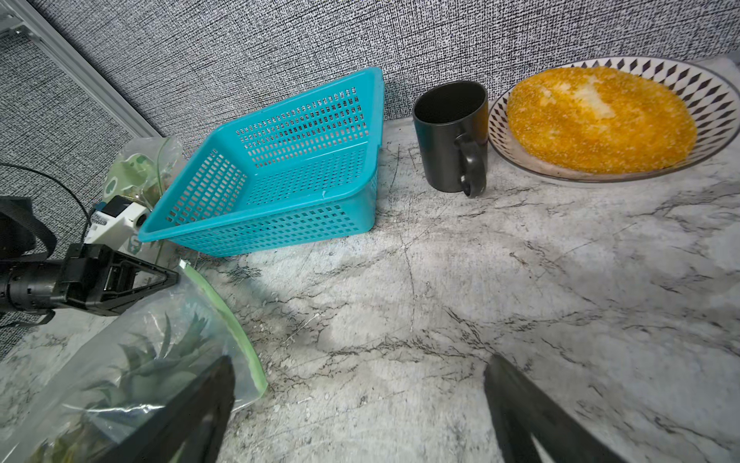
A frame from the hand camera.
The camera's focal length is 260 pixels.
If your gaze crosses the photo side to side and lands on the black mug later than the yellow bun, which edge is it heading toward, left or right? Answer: left
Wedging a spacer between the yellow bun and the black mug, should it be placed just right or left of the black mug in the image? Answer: right
